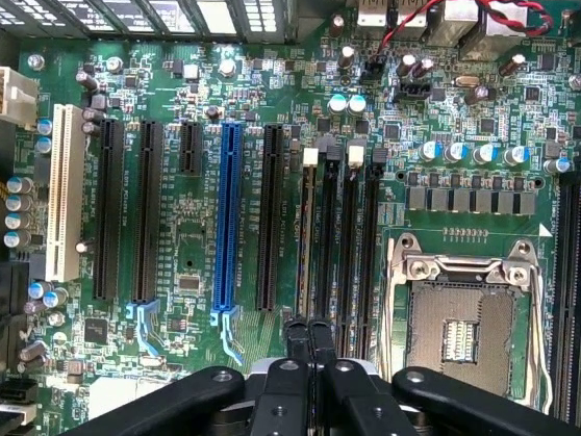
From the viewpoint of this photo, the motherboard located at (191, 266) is 8.1 inches away.
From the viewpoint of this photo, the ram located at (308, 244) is 7.9 inches away.
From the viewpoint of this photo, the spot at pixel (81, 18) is 7.3 inches away.
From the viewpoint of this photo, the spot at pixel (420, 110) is 8.0 inches away.
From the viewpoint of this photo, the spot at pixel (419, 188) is 7.8 inches away.
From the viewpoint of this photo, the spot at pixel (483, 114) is 8.0 inches away.
